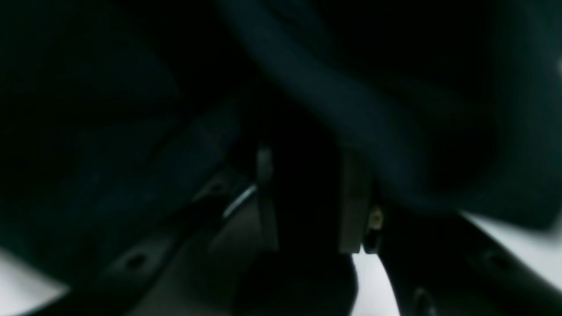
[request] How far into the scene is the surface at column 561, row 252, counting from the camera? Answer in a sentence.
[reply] The depth of the surface at column 561, row 252 is 0.143 meters.
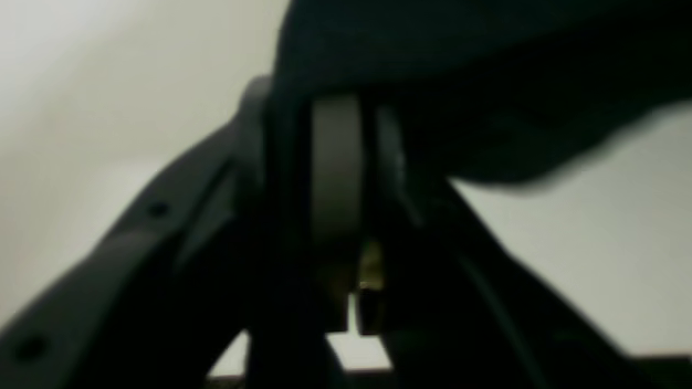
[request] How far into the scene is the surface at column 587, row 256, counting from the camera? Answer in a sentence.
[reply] The depth of the surface at column 587, row 256 is 0.192 meters.
